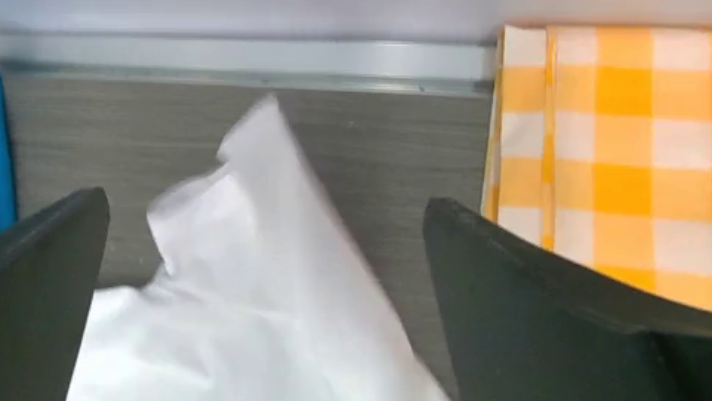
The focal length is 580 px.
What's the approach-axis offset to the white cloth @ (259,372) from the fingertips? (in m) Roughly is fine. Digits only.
0.02
